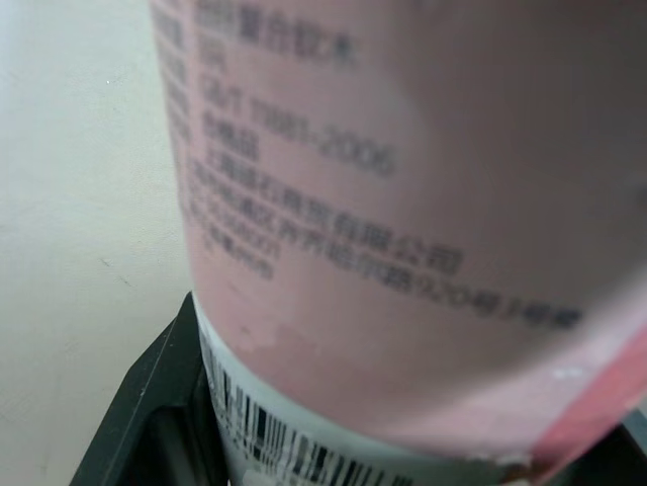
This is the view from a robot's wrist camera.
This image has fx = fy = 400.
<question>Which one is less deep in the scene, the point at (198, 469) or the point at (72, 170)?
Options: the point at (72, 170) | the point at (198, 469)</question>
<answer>the point at (198, 469)</answer>
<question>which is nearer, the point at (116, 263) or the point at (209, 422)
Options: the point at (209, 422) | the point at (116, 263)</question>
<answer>the point at (209, 422)</answer>
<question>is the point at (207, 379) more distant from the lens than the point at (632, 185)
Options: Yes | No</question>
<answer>Yes</answer>
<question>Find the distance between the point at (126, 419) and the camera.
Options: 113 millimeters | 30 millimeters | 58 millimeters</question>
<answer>58 millimeters</answer>
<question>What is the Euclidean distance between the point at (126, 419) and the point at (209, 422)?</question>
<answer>12 millimeters.</answer>
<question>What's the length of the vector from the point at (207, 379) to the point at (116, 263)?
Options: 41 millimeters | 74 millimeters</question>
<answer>74 millimeters</answer>
